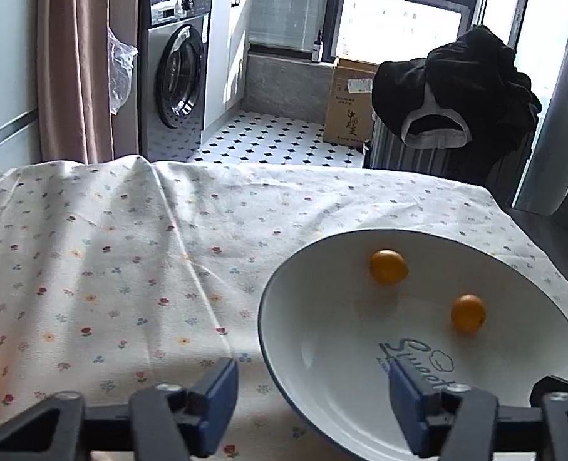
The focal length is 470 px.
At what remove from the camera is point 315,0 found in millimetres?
2545

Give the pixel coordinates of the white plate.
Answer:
(302, 383)

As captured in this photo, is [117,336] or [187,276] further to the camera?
[187,276]

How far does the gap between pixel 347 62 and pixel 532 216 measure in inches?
62.71

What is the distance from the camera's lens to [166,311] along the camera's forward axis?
0.971 feet

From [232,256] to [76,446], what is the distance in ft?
0.943

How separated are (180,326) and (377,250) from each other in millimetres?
148

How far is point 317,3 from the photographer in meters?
2.550

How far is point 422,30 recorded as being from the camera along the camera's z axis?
2498 mm

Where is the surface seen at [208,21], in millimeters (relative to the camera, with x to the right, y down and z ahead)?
(-349, -946, 1944)

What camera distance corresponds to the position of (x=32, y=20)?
92.7cm

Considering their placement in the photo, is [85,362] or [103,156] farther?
[103,156]

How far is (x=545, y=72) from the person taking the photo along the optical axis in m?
1.363

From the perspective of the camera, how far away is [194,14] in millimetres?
1768

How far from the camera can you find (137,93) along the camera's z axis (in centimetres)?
152.9

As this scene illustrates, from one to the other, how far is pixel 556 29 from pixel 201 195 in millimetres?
1459

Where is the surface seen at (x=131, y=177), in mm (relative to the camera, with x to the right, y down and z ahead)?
(-153, -54, 450)

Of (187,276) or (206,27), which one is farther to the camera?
(206,27)
